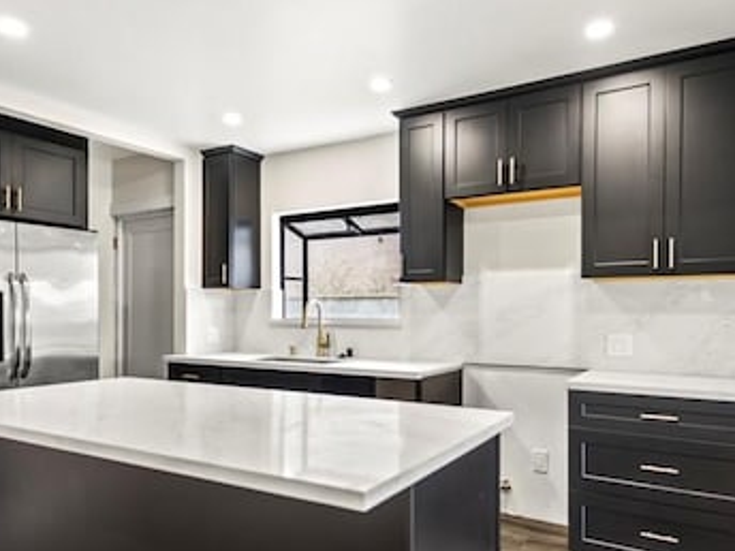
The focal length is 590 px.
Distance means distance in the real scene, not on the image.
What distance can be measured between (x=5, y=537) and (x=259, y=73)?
2424 mm

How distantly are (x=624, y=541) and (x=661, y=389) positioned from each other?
722 millimetres

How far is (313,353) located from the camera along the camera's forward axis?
173 inches

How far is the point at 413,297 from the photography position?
3985mm

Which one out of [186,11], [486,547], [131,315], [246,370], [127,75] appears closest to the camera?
[486,547]

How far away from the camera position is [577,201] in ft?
11.1

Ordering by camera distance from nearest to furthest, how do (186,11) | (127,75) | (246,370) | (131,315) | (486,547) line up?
(486,547) → (186,11) → (127,75) → (246,370) → (131,315)

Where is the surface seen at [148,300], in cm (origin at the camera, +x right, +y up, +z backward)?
(-192, -22, -518)

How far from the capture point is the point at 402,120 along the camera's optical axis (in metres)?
3.72

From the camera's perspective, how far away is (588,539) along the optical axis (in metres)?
2.71

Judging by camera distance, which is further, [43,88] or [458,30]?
[43,88]

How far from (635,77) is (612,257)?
0.90 meters

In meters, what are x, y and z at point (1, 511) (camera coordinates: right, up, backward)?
(-1.42, -0.92, -2.26)

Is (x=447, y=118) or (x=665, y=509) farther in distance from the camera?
(x=447, y=118)

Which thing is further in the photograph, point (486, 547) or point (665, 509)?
point (665, 509)

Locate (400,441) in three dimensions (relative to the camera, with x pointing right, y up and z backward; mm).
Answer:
(87, -432, -1511)

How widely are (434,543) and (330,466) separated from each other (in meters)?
0.43

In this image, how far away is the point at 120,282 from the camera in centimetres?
535

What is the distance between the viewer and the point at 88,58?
9.87 feet

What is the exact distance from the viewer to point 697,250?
2775 mm

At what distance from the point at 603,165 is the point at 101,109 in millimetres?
3044

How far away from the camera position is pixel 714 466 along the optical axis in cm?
245

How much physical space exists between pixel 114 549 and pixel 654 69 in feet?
10.2
